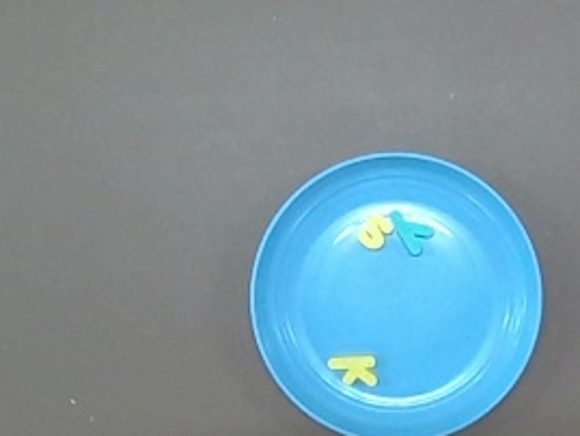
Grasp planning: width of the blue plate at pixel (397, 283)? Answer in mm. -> 197mm.
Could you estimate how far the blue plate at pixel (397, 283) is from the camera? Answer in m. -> 0.583m.
